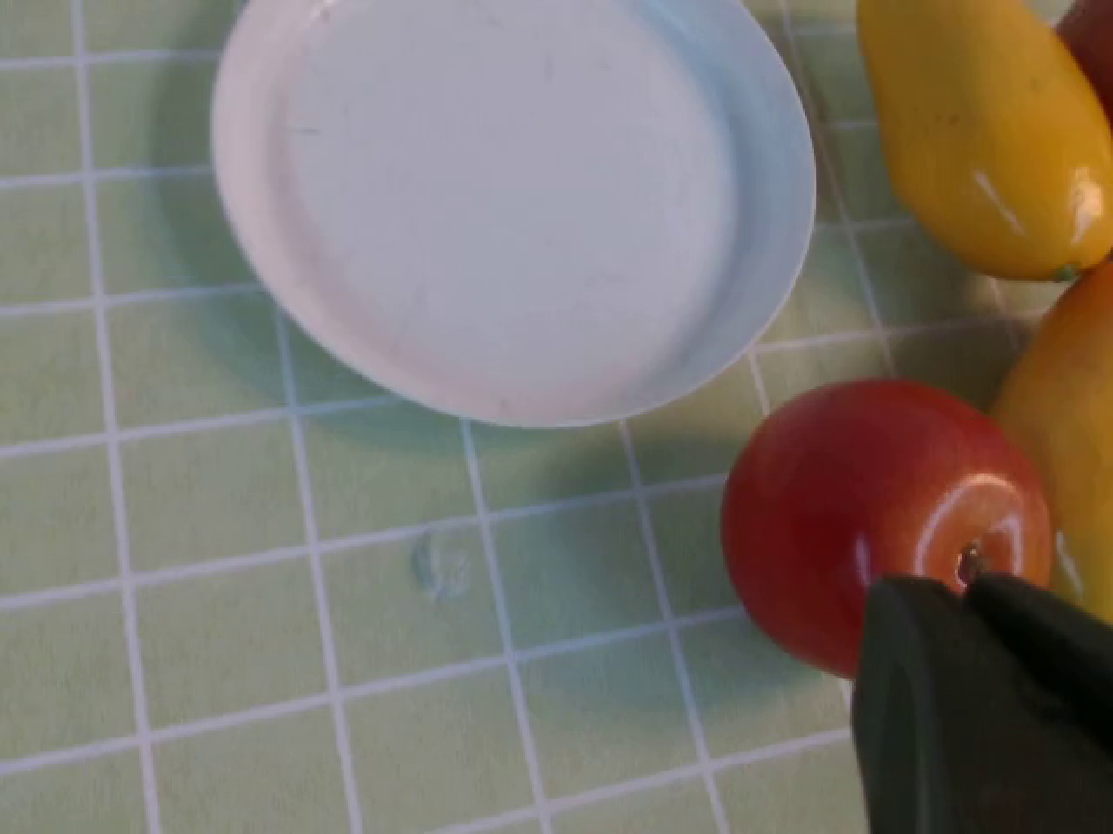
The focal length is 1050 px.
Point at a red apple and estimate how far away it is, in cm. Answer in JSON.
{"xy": [875, 478], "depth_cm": 25.4}
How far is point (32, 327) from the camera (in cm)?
29.5
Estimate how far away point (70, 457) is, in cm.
28.6
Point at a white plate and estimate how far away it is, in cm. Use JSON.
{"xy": [531, 209], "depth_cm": 33.5}
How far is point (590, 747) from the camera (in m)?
0.288
